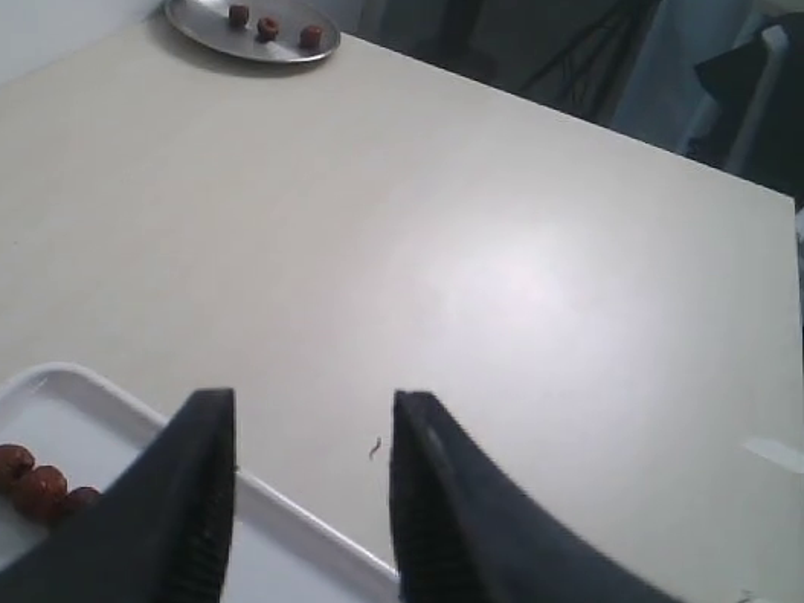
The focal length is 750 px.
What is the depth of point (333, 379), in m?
0.475
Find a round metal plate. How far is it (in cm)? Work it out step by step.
Location: (196, 9)
Opposite edges: (165, 1), (338, 44)
Span in the image = √((338 - 165)² + (44 - 1)²) = 178 px
True span ≈ 21.0 cm
Distance from the camera = focal length × true span / span in the image = 750 × 21.0 / 178 = 88.5 cm
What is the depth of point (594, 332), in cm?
55.1
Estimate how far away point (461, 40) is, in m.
2.518
